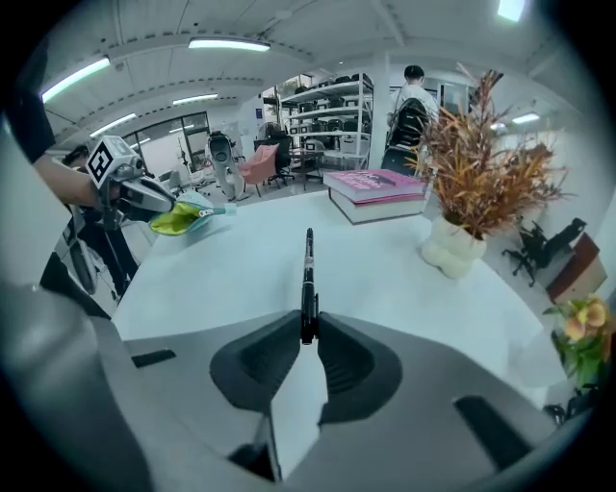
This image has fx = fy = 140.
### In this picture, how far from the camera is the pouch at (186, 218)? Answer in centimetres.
28.2

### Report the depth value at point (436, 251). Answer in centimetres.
19.2

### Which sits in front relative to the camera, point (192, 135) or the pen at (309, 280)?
pen at (309, 280)

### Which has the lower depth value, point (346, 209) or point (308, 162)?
point (346, 209)

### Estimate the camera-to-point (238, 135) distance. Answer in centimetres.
430.8

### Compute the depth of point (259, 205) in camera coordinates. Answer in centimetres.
40.9

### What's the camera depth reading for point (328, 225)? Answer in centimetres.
31.0

